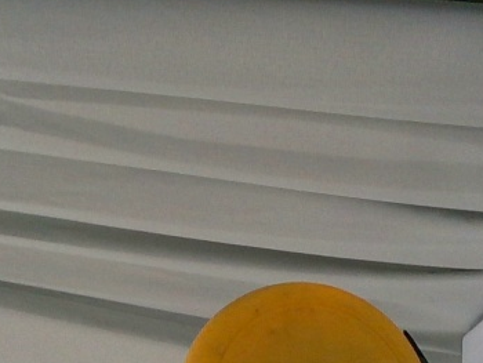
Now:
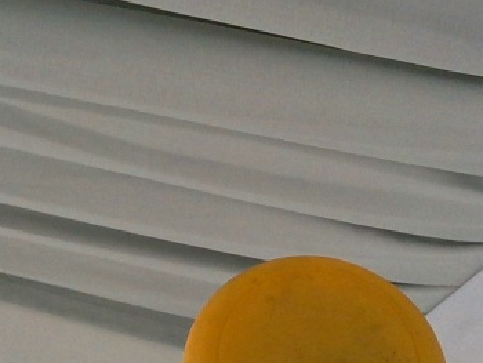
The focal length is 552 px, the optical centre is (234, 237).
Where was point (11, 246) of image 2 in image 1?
[50, 261]
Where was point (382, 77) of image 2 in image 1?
[437, 21]
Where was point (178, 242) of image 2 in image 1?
[221, 242]
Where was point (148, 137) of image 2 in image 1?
[175, 125]
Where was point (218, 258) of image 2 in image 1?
[265, 257]
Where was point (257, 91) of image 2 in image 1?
[290, 55]
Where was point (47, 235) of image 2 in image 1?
[84, 246]
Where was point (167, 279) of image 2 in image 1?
[213, 284]
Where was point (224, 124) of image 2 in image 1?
[256, 100]
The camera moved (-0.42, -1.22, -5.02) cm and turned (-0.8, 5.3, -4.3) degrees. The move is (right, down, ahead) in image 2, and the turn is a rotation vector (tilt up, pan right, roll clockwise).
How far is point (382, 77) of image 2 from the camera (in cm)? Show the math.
Match in image 1: (437, 21)
Lens distortion: small
Corrected for the turn = (437, 21) rotated by (0.8, -5.3, 4.3) degrees = (397, 32)
Parallax in y = 32 − 77 = -45 px
Pixels from centre = 32 − 237 = -205 px
Depth = (focal length × move down − pixels from centre × move ahead) / parallax = (552 × (-1.22) − (-205) × (-5.02)) / (-45) = (-673.44 − 1029.1) / (-45) = -1702.54 / (-45) = 37.8 cm
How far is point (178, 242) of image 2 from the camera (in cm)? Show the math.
Match in image 1: (221, 242)
Lens distortion: small
Corrected for the turn = (221, 242) rotated by (0.8, -5.3, 4.3) degrees = (170, 231)
Parallax in y = 231 − 242 = -11 px
Pixels from centre = 231 − 237 = -6 px
Depth = (focal length × move down − pixels from centre × move ahead) / parallax = (552 × (-1.22) − (-6) × (-5.02)) / (-11) = (-673.44 − 30.12) / (-11) = -703.56 / (-11) = 64.0 cm
